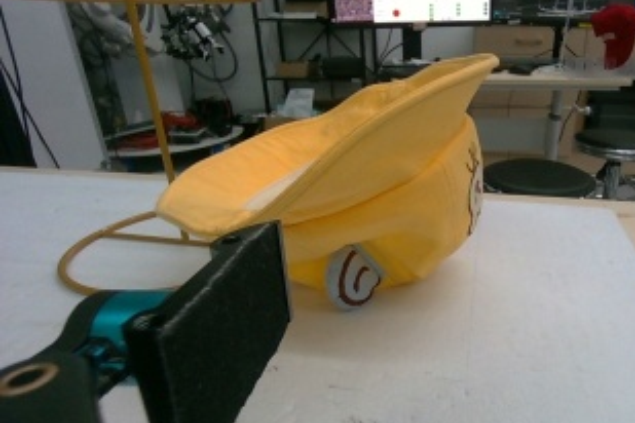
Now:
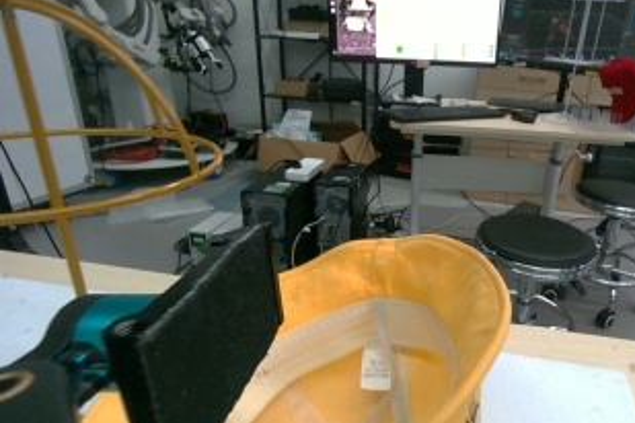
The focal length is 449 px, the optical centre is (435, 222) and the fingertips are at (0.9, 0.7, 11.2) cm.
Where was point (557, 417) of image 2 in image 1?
[552, 230]
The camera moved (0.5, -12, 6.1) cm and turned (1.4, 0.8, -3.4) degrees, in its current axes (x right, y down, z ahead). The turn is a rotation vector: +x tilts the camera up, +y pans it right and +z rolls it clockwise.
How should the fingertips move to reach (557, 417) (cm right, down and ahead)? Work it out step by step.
Match in image 1: (552, 230)
Lens distortion: small
Corrected for the turn = (552, 230) rotated by (-1.4, -0.8, 3.4) degrees = (544, 248)
Shift in y = 248 - 417 = -169 px
Pixels from centre = 248 - 222 = 26 px
Depth = (focal length · move down - pixels from centre · move ahead) / shift = (449 · (-12) - 26 · 6.1) / (-169) = (-5388 - 158.6) / (-169) = -5546.6 / (-169) = 32.8 cm
Right of the camera ≈ 9.0 cm
Down from the camera ≈ 14.4 cm
From the fingertips = (right, down, depth) - fingertips = (9.0, 14.4, 32.8) - (0.9, 0.7, 11.2) = (8.1, 13.7, 21.6) cm
Is that point where the fingertips would close? no
